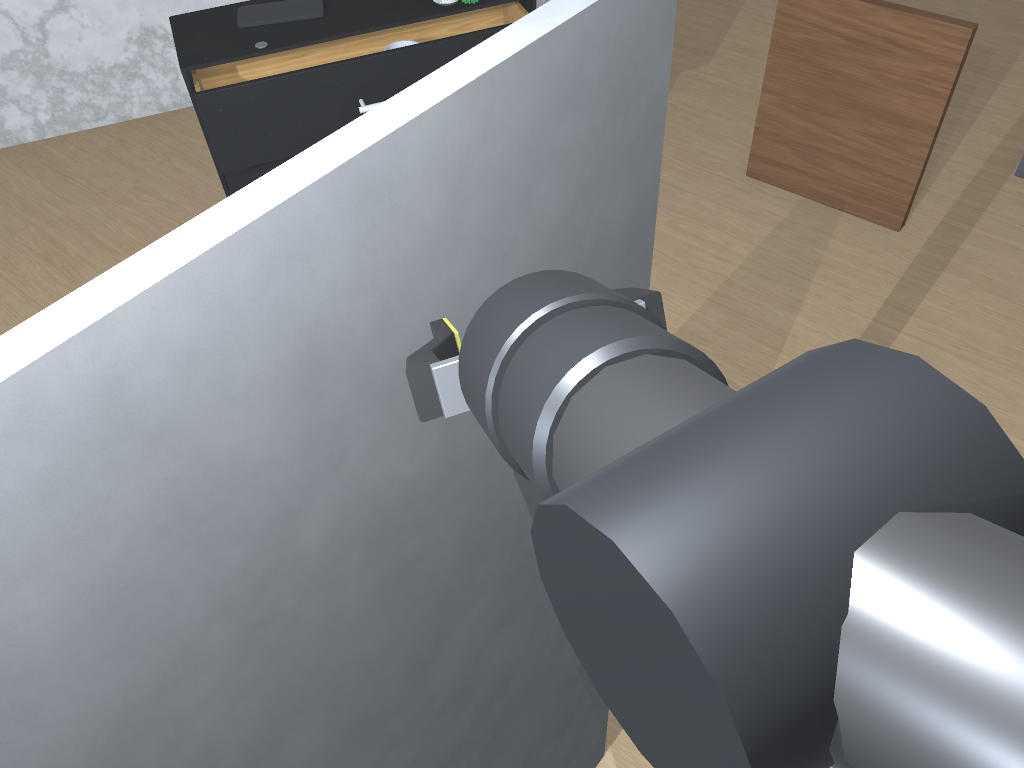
more distant: the surface at <401, 723> or the surface at <965, 517> - the surface at <401, 723>
depth to the surface at <797, 317> - 211.6 cm
camera depth of the surface at <830, 349> - 19.2 cm
the surface at <514, 326> distance from viewpoint - 27.9 cm
the surface at <976, 675> z distance from camera - 13.3 cm
